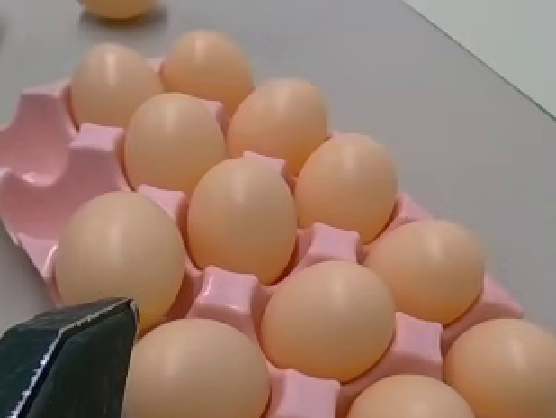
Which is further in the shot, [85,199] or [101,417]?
[85,199]

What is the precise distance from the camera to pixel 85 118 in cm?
29.9

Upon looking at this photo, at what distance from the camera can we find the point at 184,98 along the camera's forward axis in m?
0.283

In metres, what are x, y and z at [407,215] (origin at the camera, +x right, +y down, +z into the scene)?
(0.050, 0.003, 0.272)

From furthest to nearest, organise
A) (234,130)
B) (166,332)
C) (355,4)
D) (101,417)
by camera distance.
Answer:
(355,4) > (234,130) > (166,332) > (101,417)

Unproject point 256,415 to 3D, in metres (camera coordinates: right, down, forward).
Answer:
(-0.006, 0.060, 0.202)

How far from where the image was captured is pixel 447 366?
228mm

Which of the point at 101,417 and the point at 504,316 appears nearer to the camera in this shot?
the point at 101,417

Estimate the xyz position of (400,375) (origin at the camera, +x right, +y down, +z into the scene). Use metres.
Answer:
(0.037, 0.051, 0.211)

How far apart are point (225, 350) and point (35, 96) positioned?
6.22 inches

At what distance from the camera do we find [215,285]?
0.756ft

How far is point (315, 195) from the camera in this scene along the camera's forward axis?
26.8cm

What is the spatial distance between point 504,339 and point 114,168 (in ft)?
0.512

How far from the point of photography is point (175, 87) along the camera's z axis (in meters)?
0.317

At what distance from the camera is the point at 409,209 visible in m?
0.275

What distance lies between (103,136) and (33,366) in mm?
223

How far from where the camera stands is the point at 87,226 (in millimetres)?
223

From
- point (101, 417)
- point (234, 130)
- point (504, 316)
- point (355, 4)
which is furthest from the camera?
point (355, 4)

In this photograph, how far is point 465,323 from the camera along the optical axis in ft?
0.807

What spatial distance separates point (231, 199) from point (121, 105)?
0.081 meters

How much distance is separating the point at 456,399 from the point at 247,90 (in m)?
0.175

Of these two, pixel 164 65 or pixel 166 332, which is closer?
pixel 166 332

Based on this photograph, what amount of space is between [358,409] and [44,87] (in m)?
0.192
